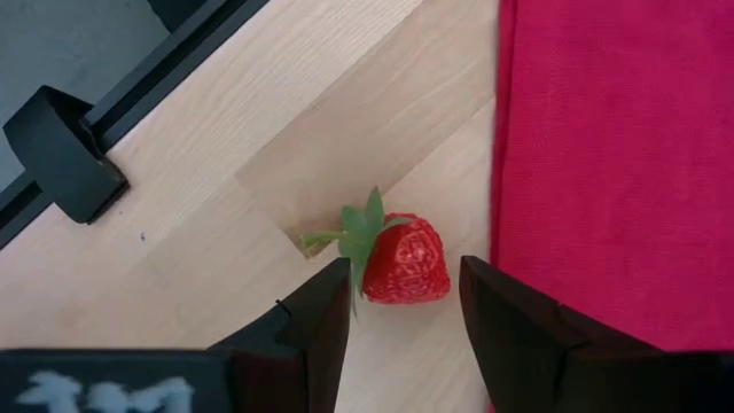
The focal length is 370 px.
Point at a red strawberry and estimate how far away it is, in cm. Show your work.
Pixel: (406, 274)
Endpoints: (369, 258), (444, 258)
Apparent span = 444 - 369 = 75 px
Physical span ≈ 2.3 cm
Distance from the camera = focal length · physical span / apparent span = 370 · 2.3 / 75 = 11.3 cm
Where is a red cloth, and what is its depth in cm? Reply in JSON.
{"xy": [613, 195], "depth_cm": 13.2}
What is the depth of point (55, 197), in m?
0.147
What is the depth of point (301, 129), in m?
0.146
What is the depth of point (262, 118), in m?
0.148
